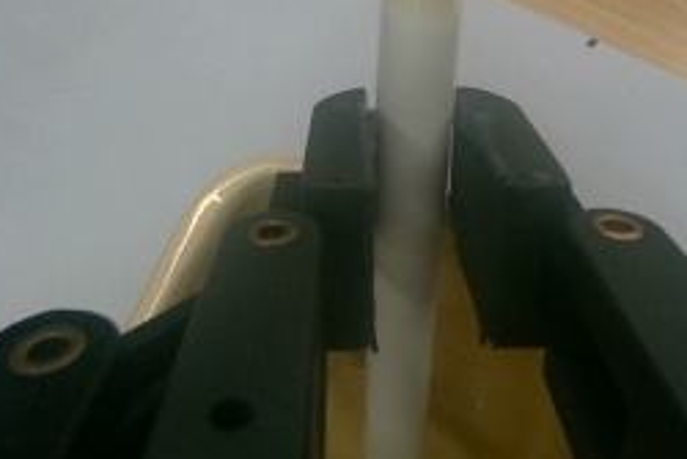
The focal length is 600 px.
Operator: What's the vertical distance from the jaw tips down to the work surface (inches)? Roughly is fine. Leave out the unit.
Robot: 4
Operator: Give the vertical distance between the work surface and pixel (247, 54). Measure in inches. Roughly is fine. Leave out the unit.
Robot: 0
